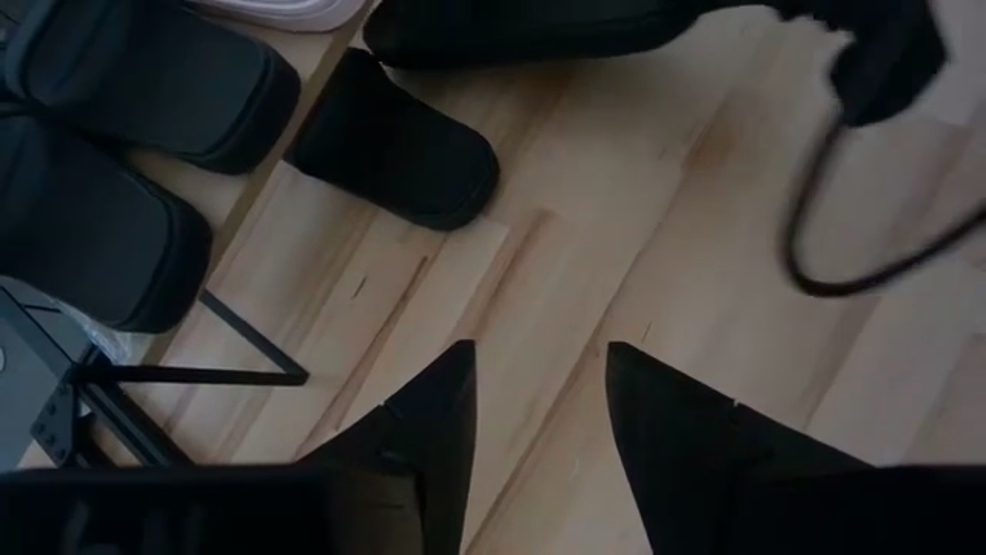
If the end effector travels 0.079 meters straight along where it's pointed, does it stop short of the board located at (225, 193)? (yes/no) yes
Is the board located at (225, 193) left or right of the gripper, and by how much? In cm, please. left by 15.6
